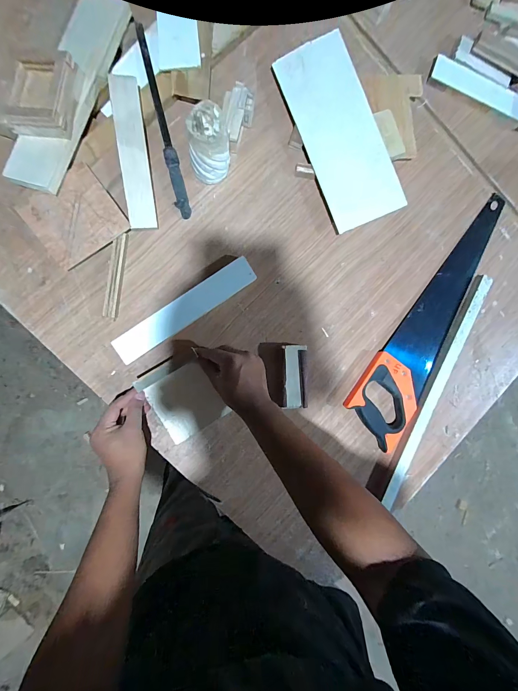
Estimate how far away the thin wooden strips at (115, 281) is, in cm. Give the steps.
Edges: (122, 233), (110, 319)
Real size across the view ≈ 14.1 cm
Apparent size = √((122 - 110)² + (319 - 233)²) = 87 px
Focal length ≈ 300 px
Distance from the camera = focal length · real size / apparent size = 300 · 14.1 / 87 = 48.6 cm
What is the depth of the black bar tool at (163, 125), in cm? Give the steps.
Edges: (136, 21), (186, 219)
Real size across the view ≈ 34.1 cm
Apparent size = √((186 - 136)² + (219 - 21)²) = 204 px
Distance from the camera = focal length · real size / apparent size = 300 · 34.1 / 204 = 50.1 cm
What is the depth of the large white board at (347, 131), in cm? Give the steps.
Edges: (303, 44), (373, 220)
Real size across the view ≈ 31.9 cm
Apparent size = √((373 - 303)² + (220 - 44)²) = 189 px
Distance from the camera = focal length · real size / apparent size = 300 · 31.9 / 189 = 50.6 cm
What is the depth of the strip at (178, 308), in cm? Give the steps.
Edges: (118, 355), (250, 267)
Real size across the view ≈ 26.6 cm
Apparent size = √((250 - 118)² + (355 - 267)²) = 159 px
Distance from the camera = focal length · real size / apparent size = 300 · 26.6 / 159 = 50.2 cm
